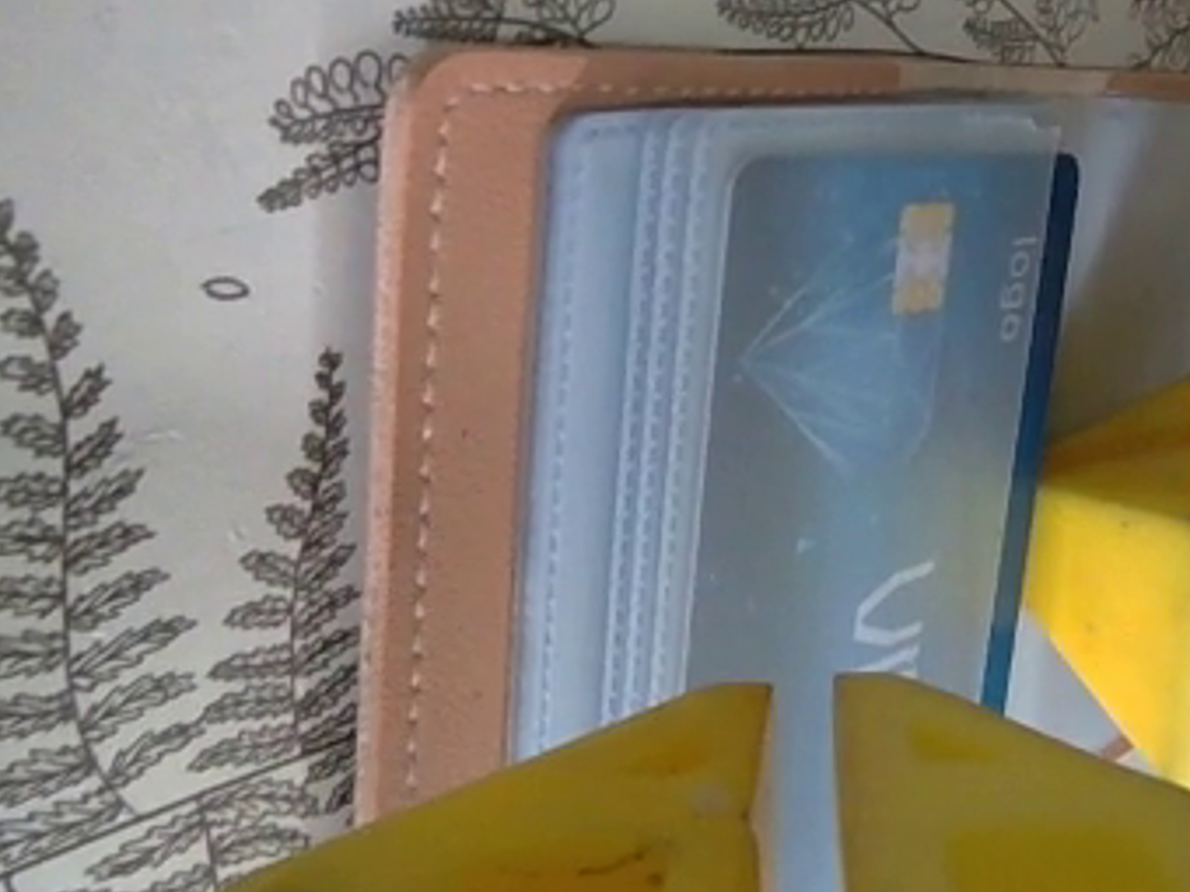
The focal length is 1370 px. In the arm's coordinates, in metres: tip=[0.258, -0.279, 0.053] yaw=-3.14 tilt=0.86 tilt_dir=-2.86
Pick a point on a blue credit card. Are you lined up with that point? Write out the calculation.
Blue credit card: pixel (876, 383)
Going straight down, the gripper lands at: (546, 611)
Error right in the picture: about 0.037 m
Error up in the picture: about 0.011 m
Picture right, in the arm's axes = (cos(yaw), sin(yaw)) = (cos(-3.14), sin(-3.14)) = (-1.000, -0.002)
Picture up, in the arm's axes = (-sin(yaw), cos(yaw)) = (0.002, -1.000)
Move = error right * picture right + error up * picture up = 0.037 * (-1.000, -0.002) + 0.011 * (0.002, -1.000) = (-0.037, -0.011) m
Target = tip + move = (0.258, -0.279) + (-0.037, -0.011) = (0.221, -0.290) m
Distance to move = sqrt((-0.037)^2 + (-0.011)^2) = 0.039 m
Lined up (within 0.02 m)? 0.039 >= 0.02, so no
